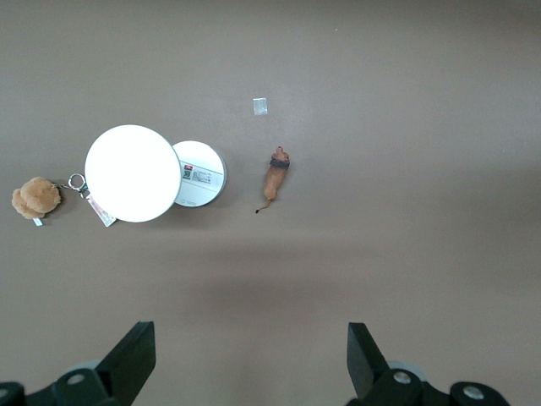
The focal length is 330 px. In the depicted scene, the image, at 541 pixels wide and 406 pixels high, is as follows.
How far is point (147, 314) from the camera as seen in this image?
645 mm

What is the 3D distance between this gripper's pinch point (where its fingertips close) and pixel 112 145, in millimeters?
319

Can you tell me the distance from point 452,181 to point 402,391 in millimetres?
618

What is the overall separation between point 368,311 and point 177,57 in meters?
0.606

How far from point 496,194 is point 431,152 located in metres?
0.154

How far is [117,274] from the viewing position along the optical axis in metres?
0.635

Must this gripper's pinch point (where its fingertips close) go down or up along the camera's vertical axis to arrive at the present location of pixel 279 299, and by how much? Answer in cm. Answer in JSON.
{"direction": "down", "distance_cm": 12.1}

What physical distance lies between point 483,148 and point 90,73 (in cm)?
74.6

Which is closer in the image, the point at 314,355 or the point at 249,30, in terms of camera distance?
the point at 249,30

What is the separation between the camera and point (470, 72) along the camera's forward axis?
60.2 cm

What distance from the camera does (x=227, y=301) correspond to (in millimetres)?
645

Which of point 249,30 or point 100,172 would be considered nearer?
point 100,172

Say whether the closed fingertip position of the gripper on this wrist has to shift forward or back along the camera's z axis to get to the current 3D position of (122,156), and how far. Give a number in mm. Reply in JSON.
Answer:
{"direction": "forward", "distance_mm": 226}

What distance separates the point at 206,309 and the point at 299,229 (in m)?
0.242

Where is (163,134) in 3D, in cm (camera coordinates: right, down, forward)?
(-20.3, -13.5, 60.5)

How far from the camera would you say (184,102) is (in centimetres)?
60.0

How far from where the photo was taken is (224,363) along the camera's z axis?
660 millimetres

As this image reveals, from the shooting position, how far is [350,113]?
0.607m

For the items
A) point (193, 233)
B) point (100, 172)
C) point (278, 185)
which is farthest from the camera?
point (193, 233)

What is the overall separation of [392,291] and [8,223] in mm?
754

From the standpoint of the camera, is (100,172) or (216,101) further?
(216,101)

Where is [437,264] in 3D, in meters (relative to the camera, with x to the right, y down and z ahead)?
(0.324, 0.114, 0.643)

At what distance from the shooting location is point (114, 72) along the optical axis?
591 mm

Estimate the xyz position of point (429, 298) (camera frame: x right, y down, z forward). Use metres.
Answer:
(0.313, 0.183, 0.651)

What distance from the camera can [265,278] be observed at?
0.641 metres

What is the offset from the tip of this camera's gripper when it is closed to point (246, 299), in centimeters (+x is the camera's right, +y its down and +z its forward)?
(-4.2, 12.1, 48.1)

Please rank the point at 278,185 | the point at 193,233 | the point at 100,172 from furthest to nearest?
the point at 193,233 > the point at 278,185 > the point at 100,172
